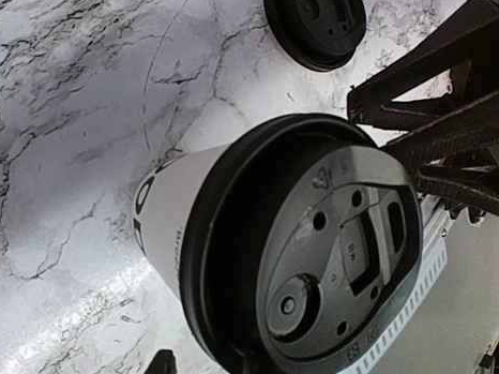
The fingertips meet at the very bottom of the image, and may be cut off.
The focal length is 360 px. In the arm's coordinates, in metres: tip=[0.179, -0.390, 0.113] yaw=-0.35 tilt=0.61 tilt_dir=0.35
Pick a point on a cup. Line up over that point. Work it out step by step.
Cup: pixel (283, 233)
Spot straight below the gripper: (209, 363)
Offset right in the picture ≈ 0.013 m
Offset up in the picture ≈ 0.039 m
Picture right, in the arm's axes = (cos(yaw), sin(yaw)) = (cos(-0.35), sin(-0.35)) = (0.939, -0.343)
Picture up, in the arm's axes = (-sin(yaw), cos(yaw)) = (0.343, 0.939)
Move = offset right × picture right + offset up × picture up = 0.013 × (0.939, -0.343) + 0.039 × (0.343, 0.939) = (0.026, 0.032) m
Goal = tip + move = (0.179, -0.390) + (0.026, 0.032) = (0.205, -0.358) m
Length of the move = √(0.026² + 0.032²) = 0.041 m
Lined up before moving (within 0.02 m)? 0.041 ≥ 0.02, so no
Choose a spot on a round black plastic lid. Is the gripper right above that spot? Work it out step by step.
Round black plastic lid: pixel (312, 1)
Spot straight below the gripper: (209, 363)
Offset right in the picture ≈ 0.130 m
Offset up in the picture ≈ 0.162 m
Picture right, in the arm's axes = (cos(yaw), sin(yaw)) = (cos(-0.35), sin(-0.35)) = (0.939, -0.343)
Picture up, in the arm's axes = (-sin(yaw), cos(yaw)) = (0.343, 0.939)
Move = offset right × picture right + offset up × picture up = 0.130 × (0.939, -0.343) + 0.162 × (0.343, 0.939) = (0.178, 0.108) m
Goal = tip + move = (0.179, -0.390) + (0.178, 0.108) = (0.357, -0.282) m
Length of the move = √(0.178² + 0.108²) = 0.208 m
Lined up (within 0.02 m)? 0.208 ≥ 0.02, so no
